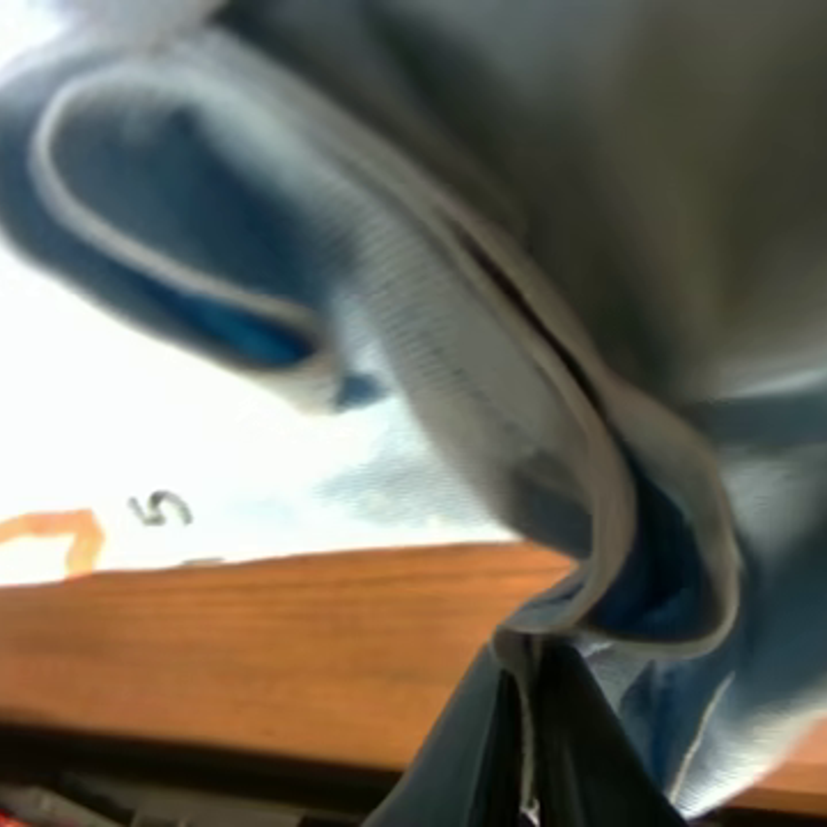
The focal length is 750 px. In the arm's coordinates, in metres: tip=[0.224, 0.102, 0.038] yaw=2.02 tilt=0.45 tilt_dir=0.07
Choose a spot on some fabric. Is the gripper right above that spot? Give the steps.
Fabric: pixel (791, 272)
Where the gripper would land: (571, 440)
Gap right in the image ≈ 0.027 m
Gap up in the image ≈ 0.033 m
Image right, in the arm's axes = (cos(yaw), sin(yaw)) = (cos(2.02), sin(2.02)) = (-0.434, 0.901)
Image up, in the arm's axes = (-sin(yaw), cos(yaw)) = (-0.901, -0.434)
Move = gap right × image right + gap up × image up = 0.027 × (-0.434, 0.901) + 0.033 × (-0.901, -0.434) = (-0.041, 0.010) m
Goal = tip + move = (0.224, 0.102) + (-0.041, 0.010) = (0.183, 0.112) m
Length of the move = √((-0.041)² + 0.010²) = 0.042 m
Lined up (within 0.02 m)? 0.042 ≥ 0.02, so no
